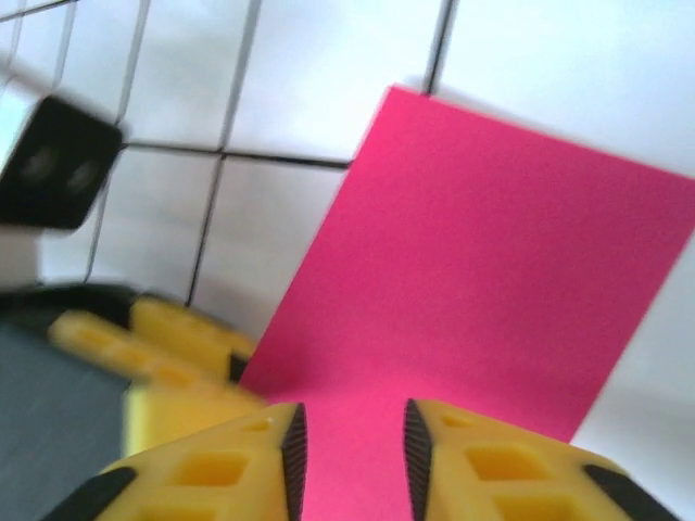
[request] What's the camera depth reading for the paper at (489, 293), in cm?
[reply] It's about 12.7cm away.
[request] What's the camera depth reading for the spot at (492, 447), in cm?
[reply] It's about 7.0cm away.
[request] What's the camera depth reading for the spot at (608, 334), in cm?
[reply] It's about 11.0cm away.
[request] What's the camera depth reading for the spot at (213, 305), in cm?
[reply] It's about 19.4cm away.
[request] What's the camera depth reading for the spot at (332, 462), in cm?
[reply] It's about 14.1cm away.
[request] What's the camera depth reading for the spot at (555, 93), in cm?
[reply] It's about 12.3cm away.
